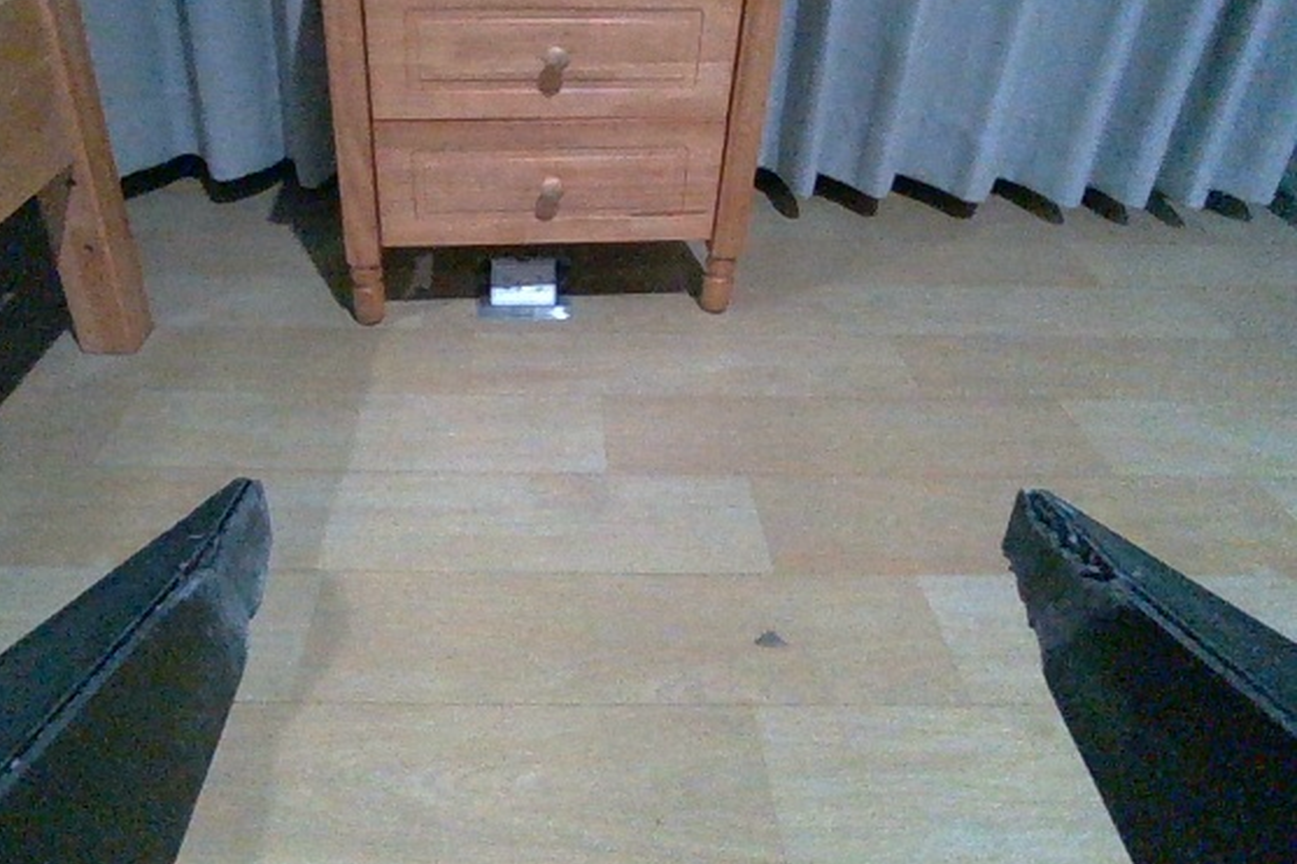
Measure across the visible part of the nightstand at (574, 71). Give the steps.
True size ~ 43.4 cm
Opposite edges: (331, 80), (769, 65)
Apparent size = sqrt((769 - 331)**2 + (80 - 65)**2) = 438 px
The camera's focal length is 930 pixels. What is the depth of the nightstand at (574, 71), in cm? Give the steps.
Depth = focal length * true size / apparent size = 930 * 43.4 / 438 = 92.2 cm
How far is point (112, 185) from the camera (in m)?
0.946
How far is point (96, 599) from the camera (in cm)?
7.9
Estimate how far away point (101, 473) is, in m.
0.874
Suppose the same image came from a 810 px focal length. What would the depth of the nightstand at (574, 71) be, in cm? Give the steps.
Depth = focal length * true size / apparent size = 810 * 43.4 / 438 = 80.3 cm
